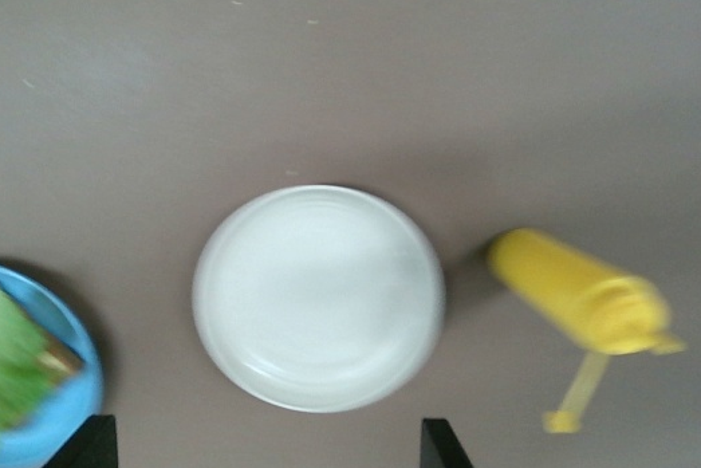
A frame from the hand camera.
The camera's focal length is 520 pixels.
right of the claw: the bread slice at (59, 362)?
No
Could you tell me the side and height adjustment to line the gripper up with the yellow squeeze bottle at (607, 309)?
Right 185 mm, up 5 mm
how far from the plate at (319, 291) are the gripper tips right now
276 mm
Still short of the yellow squeeze bottle at (607, 309) after the jaws advance 300 mm straight ahead?
No
